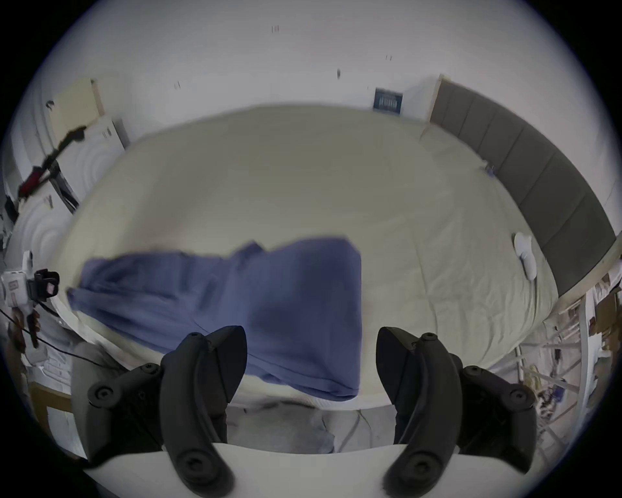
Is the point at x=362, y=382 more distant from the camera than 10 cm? Yes
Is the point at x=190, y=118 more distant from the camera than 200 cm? No
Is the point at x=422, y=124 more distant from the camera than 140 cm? No
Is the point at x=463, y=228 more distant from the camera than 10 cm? Yes
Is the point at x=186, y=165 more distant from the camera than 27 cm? Yes
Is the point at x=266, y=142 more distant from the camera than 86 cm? No
